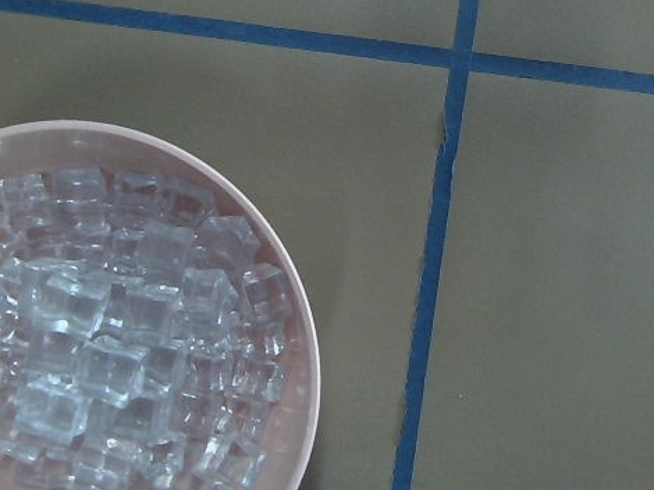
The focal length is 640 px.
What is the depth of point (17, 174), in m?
0.292
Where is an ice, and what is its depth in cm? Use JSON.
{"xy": [109, 377], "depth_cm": 29.7}
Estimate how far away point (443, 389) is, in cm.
34.4
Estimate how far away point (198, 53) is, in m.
0.349
